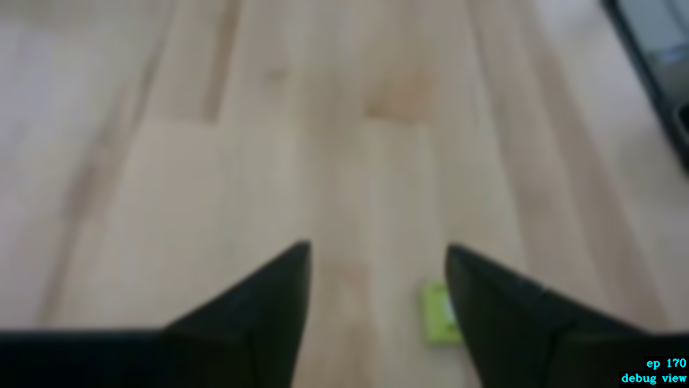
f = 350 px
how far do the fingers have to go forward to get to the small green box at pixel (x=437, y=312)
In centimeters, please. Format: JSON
{"answer_cm": 4}
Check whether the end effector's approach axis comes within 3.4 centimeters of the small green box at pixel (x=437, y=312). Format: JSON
{"answer": false}
